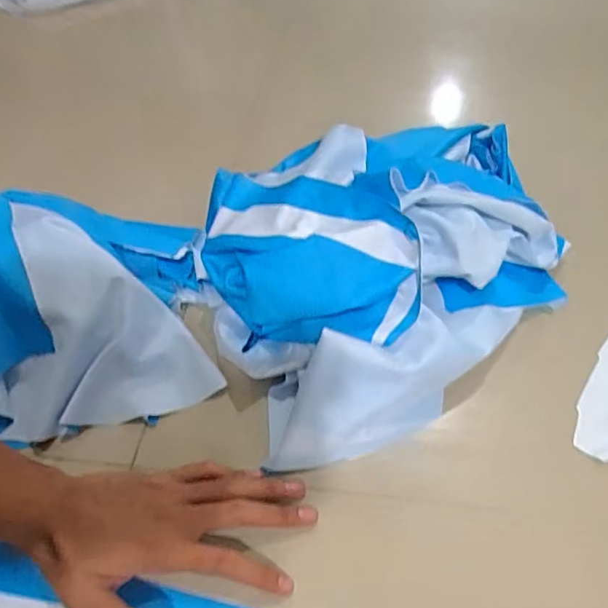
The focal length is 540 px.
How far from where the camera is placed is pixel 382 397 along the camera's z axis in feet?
1.283

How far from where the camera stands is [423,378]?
39.0cm

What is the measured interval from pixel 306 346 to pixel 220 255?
0.338 feet

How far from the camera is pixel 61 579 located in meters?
0.334

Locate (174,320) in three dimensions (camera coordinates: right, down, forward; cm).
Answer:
(-10.6, 1.8, 47.7)

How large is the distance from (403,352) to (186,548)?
203 mm

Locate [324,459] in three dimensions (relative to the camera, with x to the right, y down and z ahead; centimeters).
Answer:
(1.7, 11.9, 39.8)

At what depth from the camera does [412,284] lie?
1.367 ft

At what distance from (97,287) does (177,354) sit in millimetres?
80

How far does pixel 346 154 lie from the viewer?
0.457 m

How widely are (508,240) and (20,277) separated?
391 millimetres

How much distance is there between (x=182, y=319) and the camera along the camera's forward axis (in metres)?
0.499

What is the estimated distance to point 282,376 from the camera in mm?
436

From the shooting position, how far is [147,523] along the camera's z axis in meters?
0.357

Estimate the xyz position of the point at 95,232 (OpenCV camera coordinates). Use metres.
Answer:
(-0.177, -0.056, 0.513)

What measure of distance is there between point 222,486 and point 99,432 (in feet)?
0.395

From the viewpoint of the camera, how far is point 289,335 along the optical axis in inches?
17.15

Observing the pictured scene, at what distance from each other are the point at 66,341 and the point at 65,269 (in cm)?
5.9
